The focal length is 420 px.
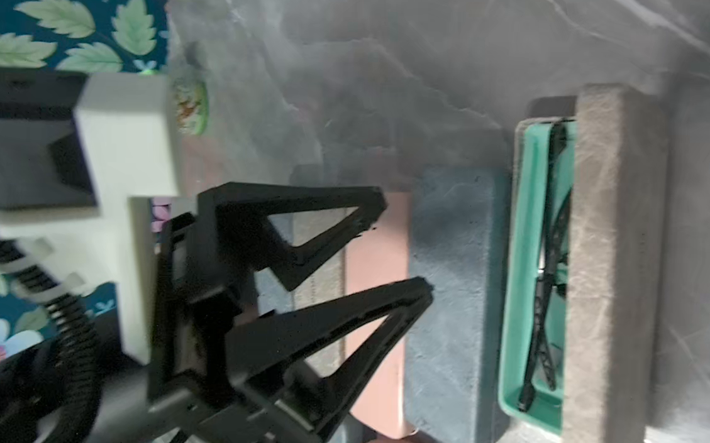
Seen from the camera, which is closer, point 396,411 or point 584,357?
point 584,357

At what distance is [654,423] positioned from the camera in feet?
0.59

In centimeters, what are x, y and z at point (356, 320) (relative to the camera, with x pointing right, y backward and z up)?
(0.2, -18.2, -3.9)

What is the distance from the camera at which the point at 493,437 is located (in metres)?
0.24

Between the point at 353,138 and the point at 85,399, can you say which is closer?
the point at 85,399

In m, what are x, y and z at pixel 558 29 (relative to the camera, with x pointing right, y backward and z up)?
(0.114, -0.224, 0.101)

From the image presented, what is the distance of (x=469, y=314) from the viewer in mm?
232

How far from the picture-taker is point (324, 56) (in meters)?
0.40

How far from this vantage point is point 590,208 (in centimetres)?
13.1

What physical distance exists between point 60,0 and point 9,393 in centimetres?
61.4

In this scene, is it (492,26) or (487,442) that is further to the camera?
(492,26)

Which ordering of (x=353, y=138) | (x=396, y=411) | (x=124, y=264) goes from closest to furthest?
(x=124, y=264) → (x=396, y=411) → (x=353, y=138)

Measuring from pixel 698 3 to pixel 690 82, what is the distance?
3.3cm

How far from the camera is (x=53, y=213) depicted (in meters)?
0.15

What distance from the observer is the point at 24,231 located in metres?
0.15

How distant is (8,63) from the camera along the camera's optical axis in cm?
67.1

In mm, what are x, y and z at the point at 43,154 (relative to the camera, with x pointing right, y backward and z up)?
(-87, -151, 17)

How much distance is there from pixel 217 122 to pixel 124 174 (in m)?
0.43

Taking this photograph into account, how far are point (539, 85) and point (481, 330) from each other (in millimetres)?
137

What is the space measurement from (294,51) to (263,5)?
0.255ft

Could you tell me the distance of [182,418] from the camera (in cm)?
17.9

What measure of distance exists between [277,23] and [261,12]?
0.106ft

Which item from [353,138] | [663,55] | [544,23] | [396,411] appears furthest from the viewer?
[353,138]
